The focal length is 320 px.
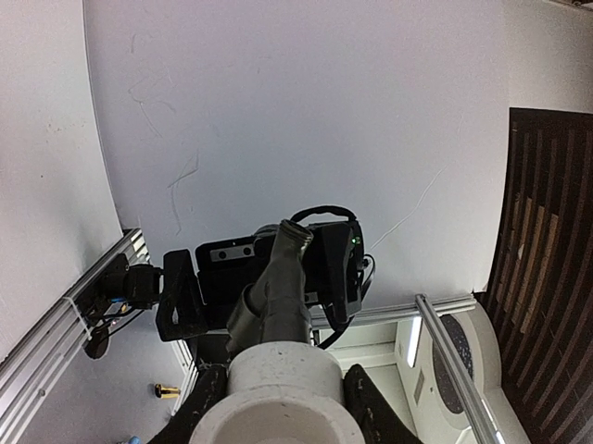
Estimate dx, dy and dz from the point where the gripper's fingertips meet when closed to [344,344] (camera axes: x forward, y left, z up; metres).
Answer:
(5.572, -1.070, -2.405)

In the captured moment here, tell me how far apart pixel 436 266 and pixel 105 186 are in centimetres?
84.1

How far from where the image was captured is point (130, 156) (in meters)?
0.67

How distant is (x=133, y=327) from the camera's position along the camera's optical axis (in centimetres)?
67.8

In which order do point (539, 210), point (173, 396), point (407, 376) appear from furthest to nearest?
point (407, 376)
point (539, 210)
point (173, 396)

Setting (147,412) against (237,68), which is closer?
(237,68)

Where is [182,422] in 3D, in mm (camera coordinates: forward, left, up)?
(60, 25, -48)

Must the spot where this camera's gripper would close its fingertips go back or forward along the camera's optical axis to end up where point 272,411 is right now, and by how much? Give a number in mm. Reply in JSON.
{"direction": "back", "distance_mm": 27}

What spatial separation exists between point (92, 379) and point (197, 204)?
1.492 feet

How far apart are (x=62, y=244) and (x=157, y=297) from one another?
0.696 ft

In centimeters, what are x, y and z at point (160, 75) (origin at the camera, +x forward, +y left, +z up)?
(60.1, 27.7, 30.7)

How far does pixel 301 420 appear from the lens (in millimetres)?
66

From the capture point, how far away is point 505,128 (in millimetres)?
609

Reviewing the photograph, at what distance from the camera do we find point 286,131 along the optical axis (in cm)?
64.6

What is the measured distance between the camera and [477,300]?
8.483 ft

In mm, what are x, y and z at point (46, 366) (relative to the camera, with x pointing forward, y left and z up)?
(374, 399, -248)

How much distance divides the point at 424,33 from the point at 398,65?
0.319ft

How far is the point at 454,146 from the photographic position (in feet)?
2.09

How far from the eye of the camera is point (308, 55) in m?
0.58

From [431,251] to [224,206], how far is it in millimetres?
518

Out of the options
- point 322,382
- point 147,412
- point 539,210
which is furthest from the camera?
point 539,210

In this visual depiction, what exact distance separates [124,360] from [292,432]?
716mm

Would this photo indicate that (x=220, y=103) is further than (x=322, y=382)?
Yes

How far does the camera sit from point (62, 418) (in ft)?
1.21

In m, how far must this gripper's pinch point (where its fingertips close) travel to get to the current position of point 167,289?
0.12

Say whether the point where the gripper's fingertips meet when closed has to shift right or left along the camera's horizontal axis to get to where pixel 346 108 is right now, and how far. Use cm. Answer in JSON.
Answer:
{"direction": "right", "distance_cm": 11.9}

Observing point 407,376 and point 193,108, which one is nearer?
point 193,108
